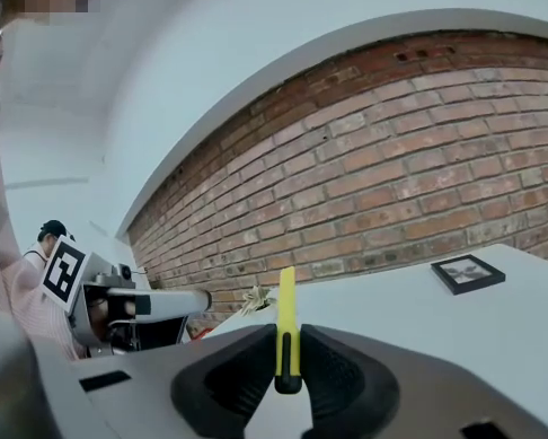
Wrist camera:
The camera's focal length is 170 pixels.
**What is the depth value of the spot at 197,227?**
0.837 m

**Find the slim yellow utility knife. Give the pixel, then the depth in m.**
285,304, 0.111 m

